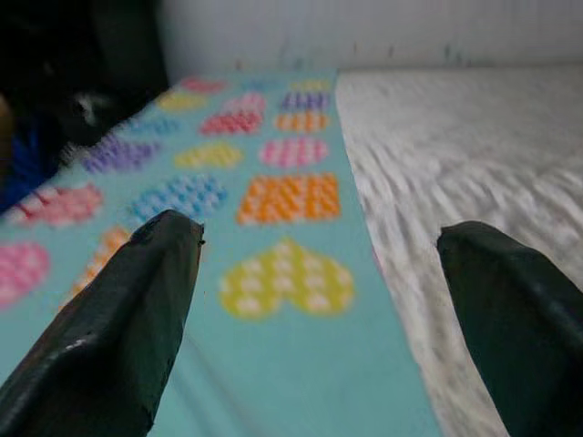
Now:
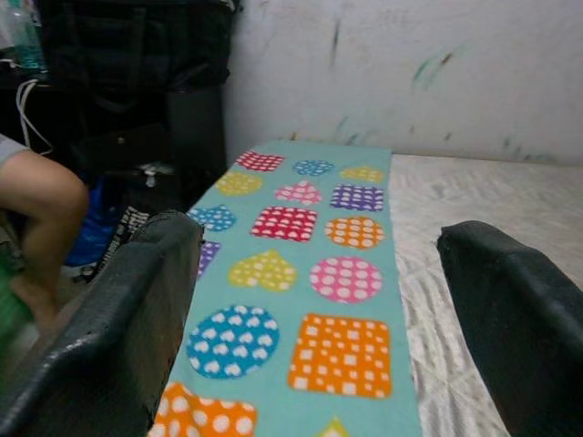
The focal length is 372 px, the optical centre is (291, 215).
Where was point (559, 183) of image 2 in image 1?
[497, 79]
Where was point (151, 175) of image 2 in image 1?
[89, 109]
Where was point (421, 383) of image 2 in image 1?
[368, 208]
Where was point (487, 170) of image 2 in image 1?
[431, 77]
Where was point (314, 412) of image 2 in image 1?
[262, 236]
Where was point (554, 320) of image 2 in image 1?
on the gripper
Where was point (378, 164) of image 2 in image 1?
[324, 79]
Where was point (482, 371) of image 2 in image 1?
on the gripper
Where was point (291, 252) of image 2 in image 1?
[237, 140]
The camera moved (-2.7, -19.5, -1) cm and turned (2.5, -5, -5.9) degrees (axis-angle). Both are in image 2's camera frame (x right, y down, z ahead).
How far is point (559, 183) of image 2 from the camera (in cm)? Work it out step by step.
In image 1: (497, 79)
Lens distortion: small
Corrected for the turn = (497, 79) rotated by (-2.5, 5, 5.9) degrees = (551, 114)
Parallax in y = 114 − 183 = -69 px
Pixels from centre = 114 − 215 = -101 px
Depth = (focal length × move down − pixels from centre × move ahead) / parallax = (372 × (-19.5) − (-101) × (-1)) / (-69) = (-7254 − 101) / (-69) = -7355 / (-69) = 106.6 cm
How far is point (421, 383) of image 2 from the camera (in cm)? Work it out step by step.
In image 1: (368, 208)
Lens distortion: small
Corrected for the turn = (368, 208) rotated by (-2.5, 5, 5.9) degrees = (402, 234)
Parallax in y = 234 − 383 = -149 px
Pixels from centre = 234 − 215 = 19 px
Depth = (focal length × move down − pixels from centre × move ahead) / parallax = (372 × (-19.5) − 19 × (-1)) / (-149) = (-7254 − (-19)) / (-149) = -7235 / (-149) = 48.6 cm
